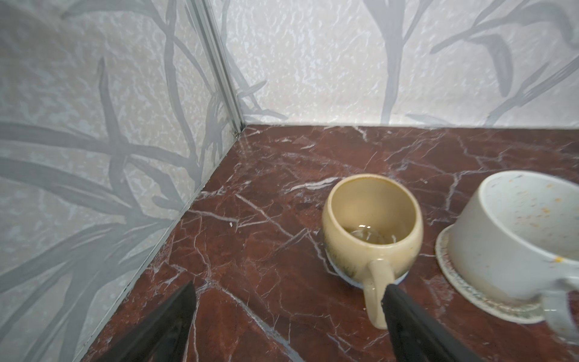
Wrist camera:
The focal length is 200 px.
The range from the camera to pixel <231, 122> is 57.8 cm.
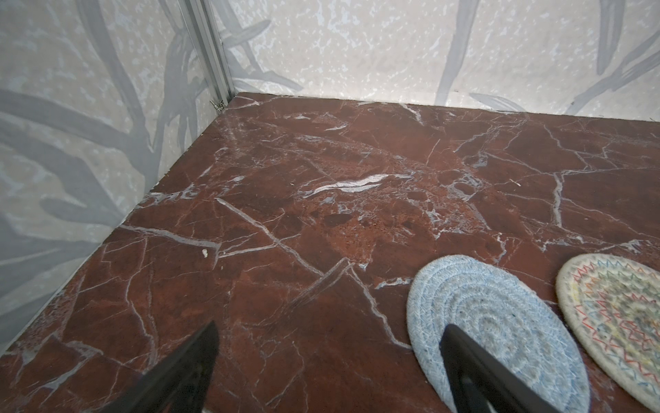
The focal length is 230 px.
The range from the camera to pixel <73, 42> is 22.8 cm.
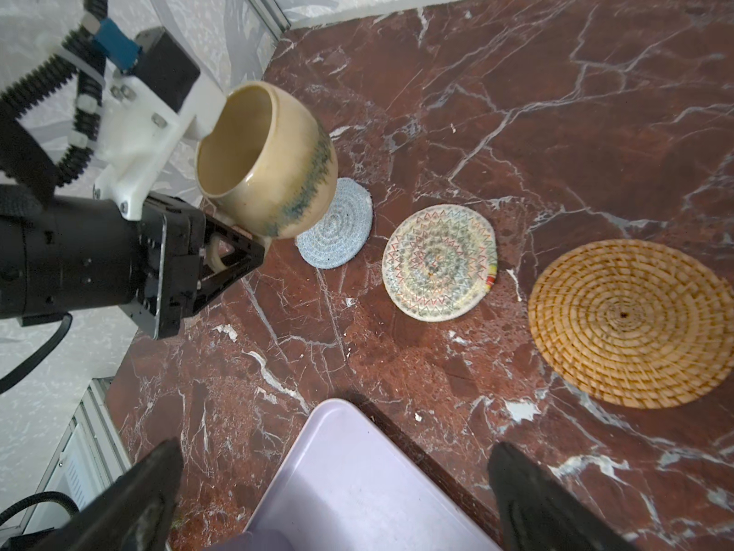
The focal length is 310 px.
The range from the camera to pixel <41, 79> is 12.1 cm.
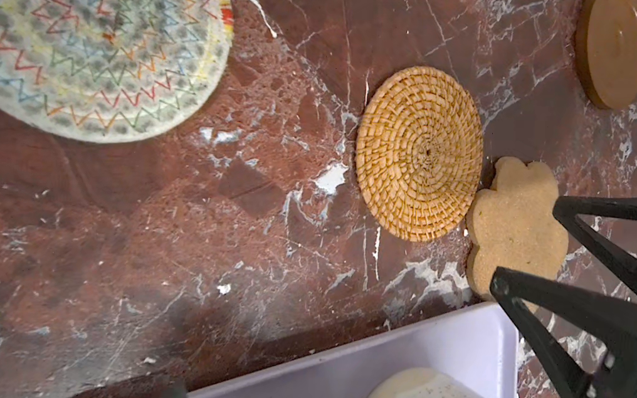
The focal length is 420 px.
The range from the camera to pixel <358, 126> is 24.9 cm.
